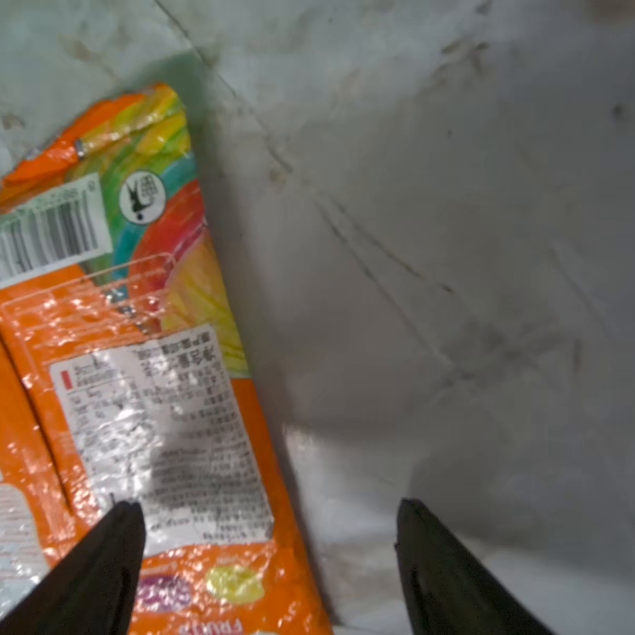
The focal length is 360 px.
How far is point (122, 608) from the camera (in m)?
0.086
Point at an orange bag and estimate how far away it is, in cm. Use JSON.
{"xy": [88, 250], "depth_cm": 8.7}
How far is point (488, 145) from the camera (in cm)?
7.7
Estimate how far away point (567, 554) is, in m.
0.092
